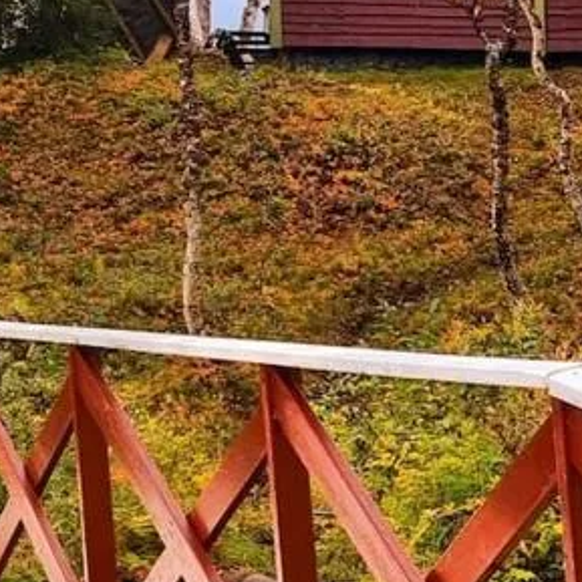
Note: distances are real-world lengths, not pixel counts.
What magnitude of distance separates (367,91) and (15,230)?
6.18 metres

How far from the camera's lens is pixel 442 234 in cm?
1569

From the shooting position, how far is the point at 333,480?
3.23 meters

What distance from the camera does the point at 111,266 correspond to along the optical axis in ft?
49.9

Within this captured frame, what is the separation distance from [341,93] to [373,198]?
11.5 ft

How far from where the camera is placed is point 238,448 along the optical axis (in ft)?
11.9

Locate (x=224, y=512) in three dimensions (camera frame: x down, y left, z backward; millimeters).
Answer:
(640, 192, -3773)

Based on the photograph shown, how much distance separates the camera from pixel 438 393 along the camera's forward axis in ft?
32.6

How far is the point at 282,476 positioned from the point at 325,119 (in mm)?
15376

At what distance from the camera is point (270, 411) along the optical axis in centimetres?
346

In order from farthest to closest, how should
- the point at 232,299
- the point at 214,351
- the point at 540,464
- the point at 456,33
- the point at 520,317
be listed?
the point at 456,33
the point at 232,299
the point at 520,317
the point at 214,351
the point at 540,464

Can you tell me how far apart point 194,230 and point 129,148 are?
546cm

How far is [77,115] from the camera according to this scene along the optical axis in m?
19.2

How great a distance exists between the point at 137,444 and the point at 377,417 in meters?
5.71

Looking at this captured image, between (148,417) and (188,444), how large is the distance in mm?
755

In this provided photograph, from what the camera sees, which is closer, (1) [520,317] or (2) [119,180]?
(1) [520,317]

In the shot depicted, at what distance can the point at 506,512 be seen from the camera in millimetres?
2707

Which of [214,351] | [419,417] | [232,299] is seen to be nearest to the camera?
[214,351]

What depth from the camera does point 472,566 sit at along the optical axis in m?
2.81

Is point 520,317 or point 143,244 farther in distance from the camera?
point 143,244

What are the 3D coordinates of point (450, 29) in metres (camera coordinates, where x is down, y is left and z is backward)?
(-4.30, -2.61, -21.21)

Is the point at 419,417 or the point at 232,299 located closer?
the point at 419,417

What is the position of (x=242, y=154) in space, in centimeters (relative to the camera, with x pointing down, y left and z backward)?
(-188, 66, -1778)
